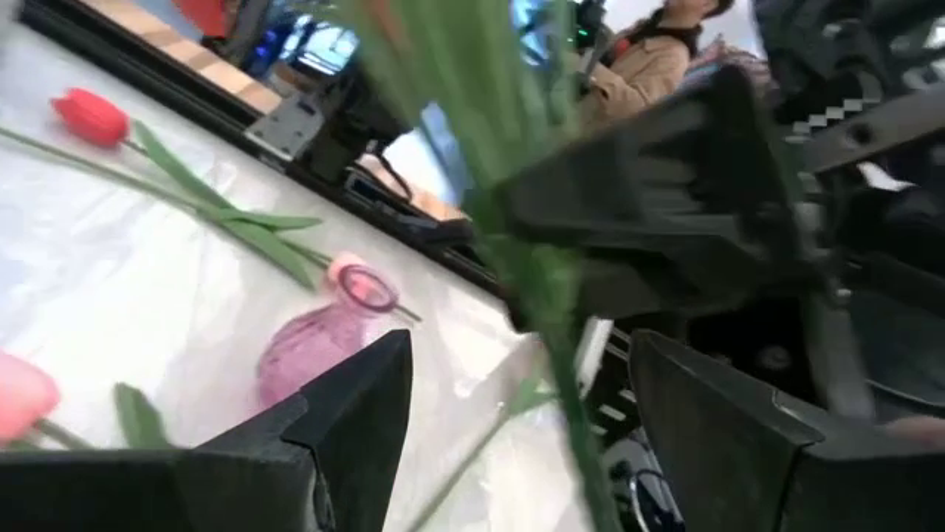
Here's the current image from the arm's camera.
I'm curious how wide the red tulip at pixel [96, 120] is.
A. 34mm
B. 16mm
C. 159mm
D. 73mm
A.

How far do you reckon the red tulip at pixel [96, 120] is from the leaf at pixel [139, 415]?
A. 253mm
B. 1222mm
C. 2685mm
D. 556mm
A.

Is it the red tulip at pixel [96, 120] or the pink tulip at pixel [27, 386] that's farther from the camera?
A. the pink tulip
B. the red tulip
B.

